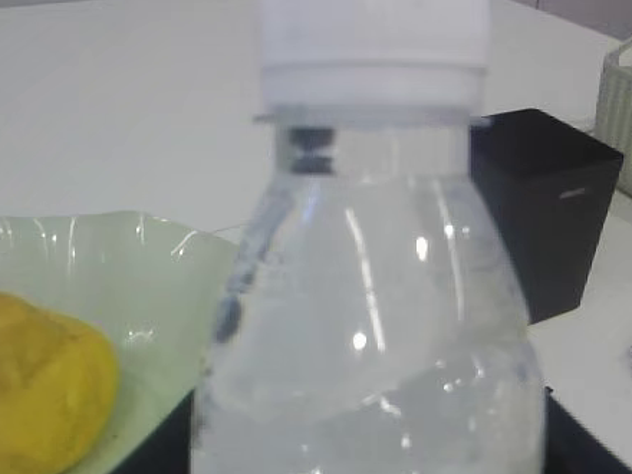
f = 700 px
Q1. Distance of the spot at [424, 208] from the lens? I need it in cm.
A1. It's roughly 9 centimeters from the lens.

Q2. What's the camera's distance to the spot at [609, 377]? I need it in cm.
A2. 37 centimeters from the camera.

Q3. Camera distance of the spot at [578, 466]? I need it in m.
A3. Maybe 0.09 meters.

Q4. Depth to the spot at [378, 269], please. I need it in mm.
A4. 88 millimeters, roughly.

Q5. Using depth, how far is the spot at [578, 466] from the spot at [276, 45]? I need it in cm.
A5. Somewhere around 7 centimeters.

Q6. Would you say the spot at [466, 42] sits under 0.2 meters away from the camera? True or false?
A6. true

